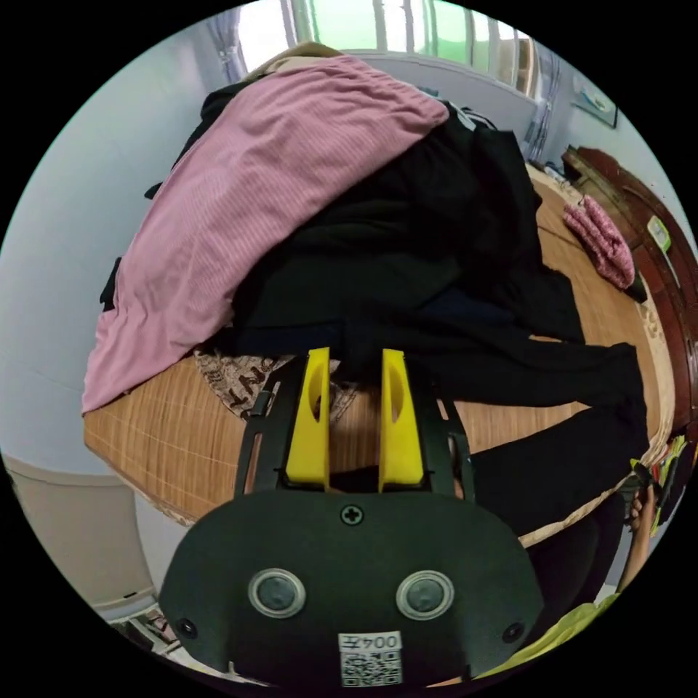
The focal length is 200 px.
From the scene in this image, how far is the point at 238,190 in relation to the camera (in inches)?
7.71

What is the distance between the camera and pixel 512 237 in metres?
0.258

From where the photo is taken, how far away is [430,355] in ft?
1.115

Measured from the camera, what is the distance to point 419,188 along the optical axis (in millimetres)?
219

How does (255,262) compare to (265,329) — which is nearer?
(255,262)

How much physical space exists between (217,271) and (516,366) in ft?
1.807

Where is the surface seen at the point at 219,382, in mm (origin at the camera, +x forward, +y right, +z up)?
(374, -275, -55)

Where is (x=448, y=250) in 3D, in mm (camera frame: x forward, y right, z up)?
(310, 171, 186)

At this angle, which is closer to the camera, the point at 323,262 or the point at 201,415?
the point at 323,262

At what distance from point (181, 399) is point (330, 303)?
0.412 m

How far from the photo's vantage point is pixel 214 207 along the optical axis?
201 millimetres

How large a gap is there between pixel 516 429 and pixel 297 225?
0.543 m

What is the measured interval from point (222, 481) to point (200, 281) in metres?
0.366

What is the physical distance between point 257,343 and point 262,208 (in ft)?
0.738

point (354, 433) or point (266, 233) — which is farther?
point (354, 433)

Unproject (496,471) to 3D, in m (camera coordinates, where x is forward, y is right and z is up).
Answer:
(0.302, 0.282, -0.224)

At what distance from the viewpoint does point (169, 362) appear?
0.395 metres

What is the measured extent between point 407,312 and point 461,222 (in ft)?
0.550

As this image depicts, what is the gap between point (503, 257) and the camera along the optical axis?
29.2 centimetres

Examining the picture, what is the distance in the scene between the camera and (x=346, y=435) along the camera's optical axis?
347mm

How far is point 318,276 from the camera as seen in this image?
0.293 m
